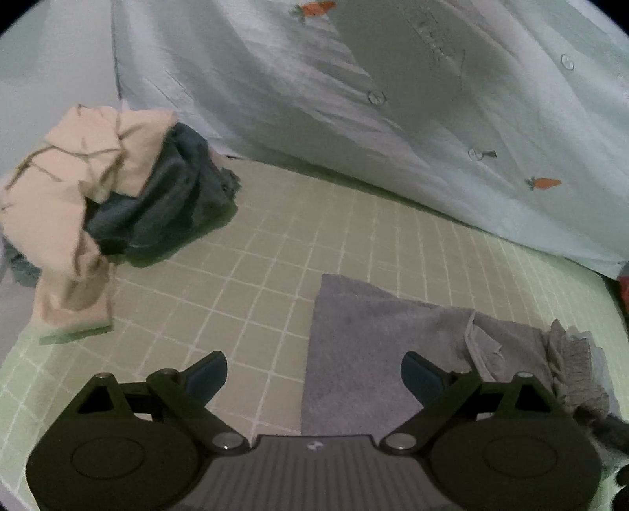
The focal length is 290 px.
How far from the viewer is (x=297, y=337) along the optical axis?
0.264 m

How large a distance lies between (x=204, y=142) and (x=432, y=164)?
1.116ft

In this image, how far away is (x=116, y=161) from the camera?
24.4cm

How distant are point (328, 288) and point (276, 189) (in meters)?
0.208

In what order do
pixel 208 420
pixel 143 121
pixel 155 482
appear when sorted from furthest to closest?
pixel 143 121 > pixel 208 420 > pixel 155 482

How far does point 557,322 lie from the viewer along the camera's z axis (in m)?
0.322

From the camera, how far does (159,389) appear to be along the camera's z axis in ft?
0.260

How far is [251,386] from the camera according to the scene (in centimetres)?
22.4

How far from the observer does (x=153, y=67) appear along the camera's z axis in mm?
372

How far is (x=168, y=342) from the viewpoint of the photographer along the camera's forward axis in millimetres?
236

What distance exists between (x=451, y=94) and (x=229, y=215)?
1.166 feet

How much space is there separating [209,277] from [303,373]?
5.50 inches

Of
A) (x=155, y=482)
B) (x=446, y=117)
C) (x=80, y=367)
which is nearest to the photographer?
(x=155, y=482)

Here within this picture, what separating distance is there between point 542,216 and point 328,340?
0.480m

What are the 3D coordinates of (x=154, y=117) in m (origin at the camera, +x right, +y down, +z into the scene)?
(-0.185, -0.197, 0.264)

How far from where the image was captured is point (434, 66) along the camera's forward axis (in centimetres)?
29.0

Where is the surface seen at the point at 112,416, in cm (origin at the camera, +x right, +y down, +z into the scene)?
(-5.4, 3.5, 6.0)

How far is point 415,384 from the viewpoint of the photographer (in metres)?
0.115

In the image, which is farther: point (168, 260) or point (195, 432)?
point (168, 260)

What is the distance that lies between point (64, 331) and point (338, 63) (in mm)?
466

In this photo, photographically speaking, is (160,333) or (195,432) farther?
(160,333)

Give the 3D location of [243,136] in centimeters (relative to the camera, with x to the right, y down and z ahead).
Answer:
(-12.2, -26.2, 45.8)

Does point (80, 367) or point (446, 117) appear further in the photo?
point (446, 117)
